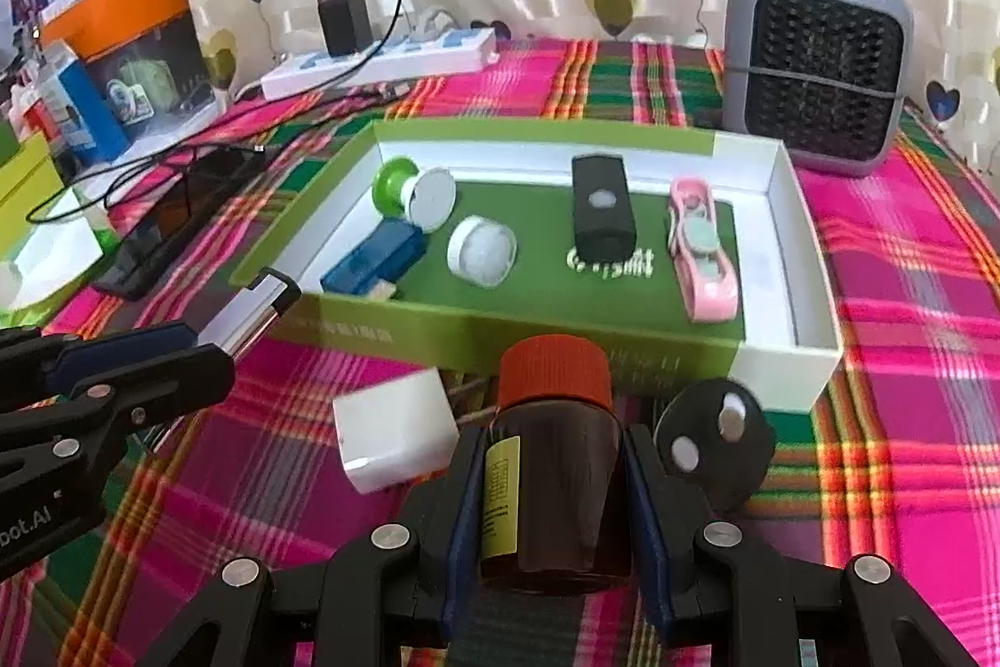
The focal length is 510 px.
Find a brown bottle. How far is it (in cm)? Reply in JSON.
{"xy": [554, 534], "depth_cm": 8.6}
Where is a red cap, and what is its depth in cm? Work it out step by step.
Pixel: (541, 367)
Edge pixels: (499, 371), (610, 373)
Size in the image = sqrt((610 - 499)**2 + (373 - 371)**2) = 111 px
Actual size ~ 2.5 cm
Distance = focal length * actual size / size in the image = 510 * 2.5 / 111 = 11.5 cm
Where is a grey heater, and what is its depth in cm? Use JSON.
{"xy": [819, 38], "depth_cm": 22.4}
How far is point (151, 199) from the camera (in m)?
0.324
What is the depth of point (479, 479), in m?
0.098
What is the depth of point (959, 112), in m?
0.392
